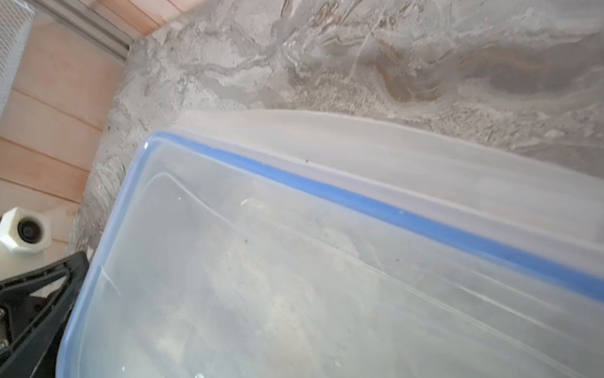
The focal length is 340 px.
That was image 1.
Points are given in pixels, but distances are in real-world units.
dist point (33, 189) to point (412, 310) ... 566 mm
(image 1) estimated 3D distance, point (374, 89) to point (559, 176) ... 100 mm
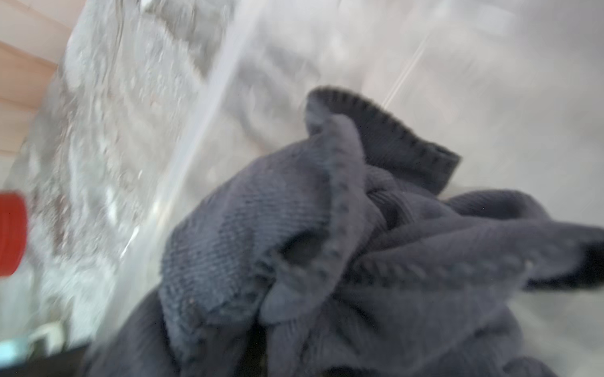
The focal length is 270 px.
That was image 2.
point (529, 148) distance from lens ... 120 mm
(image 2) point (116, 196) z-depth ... 235 mm
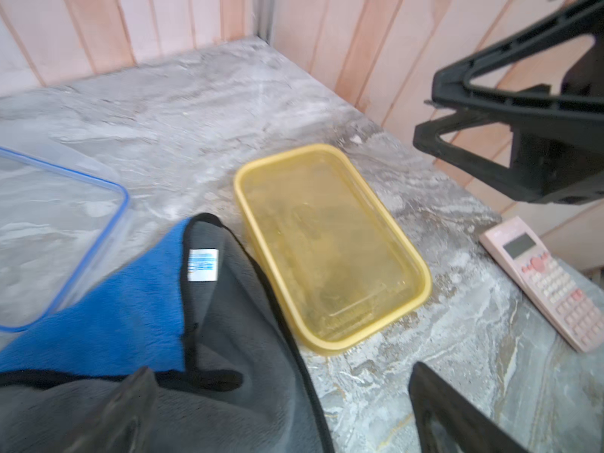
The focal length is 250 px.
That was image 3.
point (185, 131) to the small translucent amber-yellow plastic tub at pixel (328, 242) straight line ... 234 mm
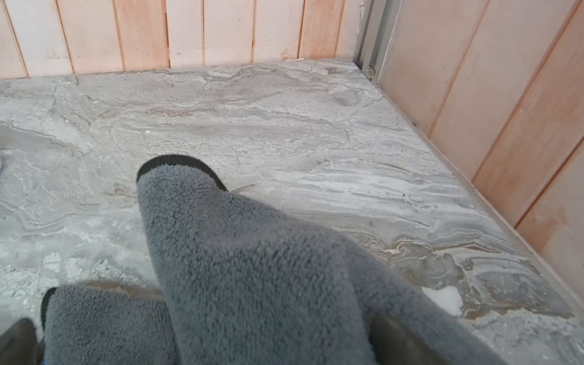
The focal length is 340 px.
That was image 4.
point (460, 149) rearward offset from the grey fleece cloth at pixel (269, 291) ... 316 mm
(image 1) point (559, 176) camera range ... 149 mm
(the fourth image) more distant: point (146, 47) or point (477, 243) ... Point (146, 47)
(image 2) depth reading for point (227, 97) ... 192 mm
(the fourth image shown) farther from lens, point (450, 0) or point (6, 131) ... Point (450, 0)
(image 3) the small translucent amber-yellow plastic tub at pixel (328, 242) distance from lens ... 295 mm
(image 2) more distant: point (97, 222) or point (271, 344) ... Point (97, 222)
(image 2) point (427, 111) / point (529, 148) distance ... 45 mm
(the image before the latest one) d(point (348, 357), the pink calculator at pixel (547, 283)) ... 274 mm
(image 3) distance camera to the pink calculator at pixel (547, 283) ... 329 mm
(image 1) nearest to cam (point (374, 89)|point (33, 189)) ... Point (374, 89)
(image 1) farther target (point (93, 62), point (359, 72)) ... Point (93, 62)
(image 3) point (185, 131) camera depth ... 333 mm
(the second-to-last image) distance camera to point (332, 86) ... 530 mm
